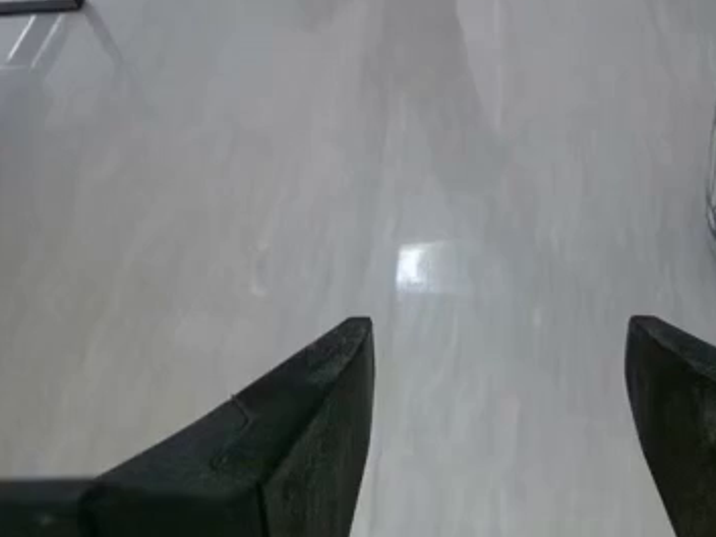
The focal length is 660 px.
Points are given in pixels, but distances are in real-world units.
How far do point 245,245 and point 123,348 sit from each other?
0.065 metres

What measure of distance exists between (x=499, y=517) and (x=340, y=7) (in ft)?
0.954

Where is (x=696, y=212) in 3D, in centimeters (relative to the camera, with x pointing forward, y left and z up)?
(26.4, -14.4, 2.4)

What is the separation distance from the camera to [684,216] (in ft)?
0.867

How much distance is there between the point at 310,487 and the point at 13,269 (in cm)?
28.8

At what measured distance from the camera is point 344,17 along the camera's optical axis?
14.77 inches

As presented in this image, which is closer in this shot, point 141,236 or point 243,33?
point 141,236

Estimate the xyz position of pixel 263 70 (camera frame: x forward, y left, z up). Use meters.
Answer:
(0.363, 0.051, 0.108)

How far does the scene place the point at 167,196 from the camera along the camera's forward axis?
32.6 centimetres

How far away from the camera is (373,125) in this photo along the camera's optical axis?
0.326 metres

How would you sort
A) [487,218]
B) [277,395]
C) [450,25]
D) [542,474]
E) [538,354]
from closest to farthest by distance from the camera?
[277,395] → [542,474] → [538,354] → [487,218] → [450,25]

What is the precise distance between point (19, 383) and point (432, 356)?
0.552 ft

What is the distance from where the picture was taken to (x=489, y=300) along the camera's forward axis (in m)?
0.262

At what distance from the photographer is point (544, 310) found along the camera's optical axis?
25.5cm

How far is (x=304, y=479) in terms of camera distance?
0.241 ft

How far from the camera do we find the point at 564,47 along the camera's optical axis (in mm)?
330

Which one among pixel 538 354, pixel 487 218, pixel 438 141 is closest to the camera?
pixel 538 354

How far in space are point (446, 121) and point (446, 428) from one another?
0.501 ft

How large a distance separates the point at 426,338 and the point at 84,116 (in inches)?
9.10

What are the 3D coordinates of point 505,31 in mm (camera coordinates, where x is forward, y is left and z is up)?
(345, -80, 128)

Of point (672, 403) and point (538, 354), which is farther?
point (538, 354)

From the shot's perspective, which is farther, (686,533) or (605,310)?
(605,310)

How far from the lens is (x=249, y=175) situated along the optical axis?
1.061ft
